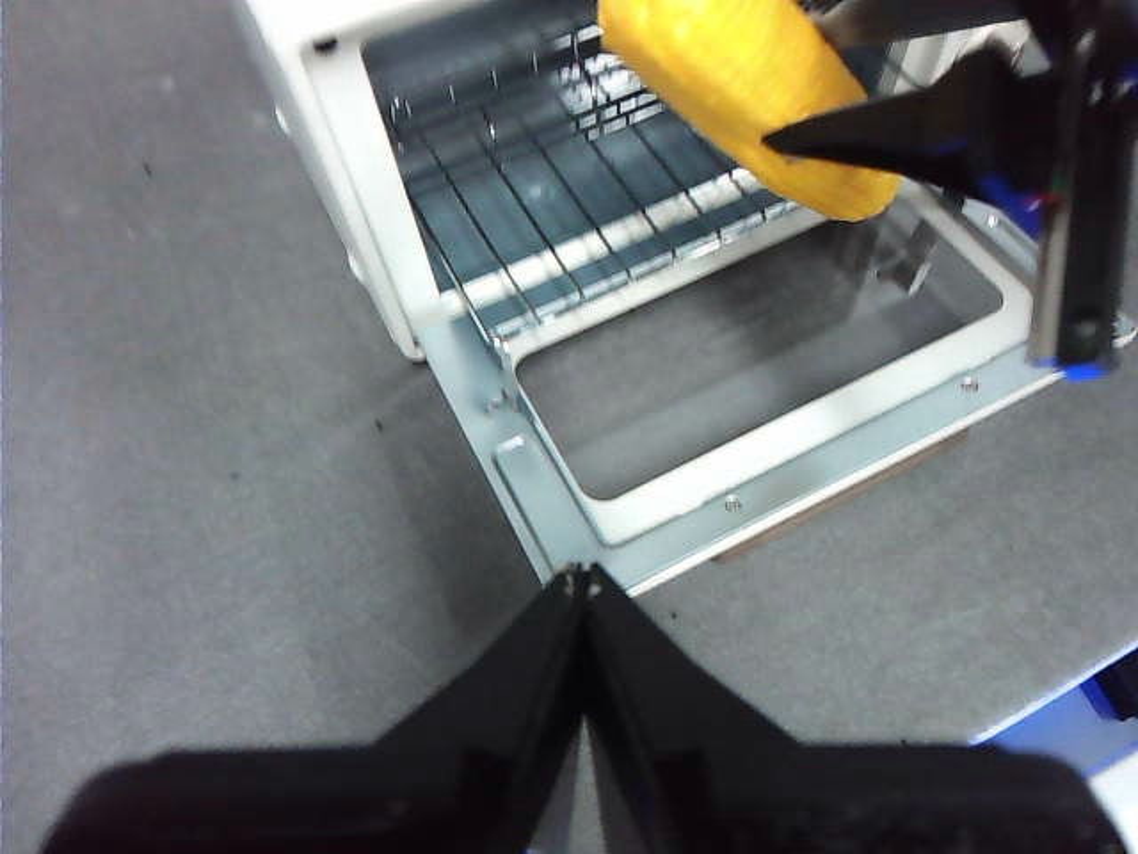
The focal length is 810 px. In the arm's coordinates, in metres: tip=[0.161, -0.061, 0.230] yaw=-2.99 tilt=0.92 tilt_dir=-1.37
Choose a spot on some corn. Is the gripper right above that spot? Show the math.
Corn: at (747, 80)
Where the gripper would land: (624, 815)
Gap right in the picture: about 0.053 m
Gap up in the picture: about 0.206 m
Picture right, in the arm's axes = (cos(yaw), sin(yaw)) = (cos(-2.99), sin(-2.99)) = (-0.989, -0.151)
Picture up, in the arm's axes = (-sin(yaw), cos(yaw)) = (0.151, -0.989)
Move = gap right * picture right + gap up * picture up = 0.053 * (-0.989, -0.151) + 0.206 * (0.151, -0.989) = (-0.021, -0.212) m
Goal = tip + move = (0.161, -0.061) + (-0.021, -0.212) = (0.140, -0.273) m
Distance to move = sqrt((-0.021)^2 + (-0.212)^2) = 0.213 m
Lined up (within 0.02 m)? 0.213 >= 0.02, so no
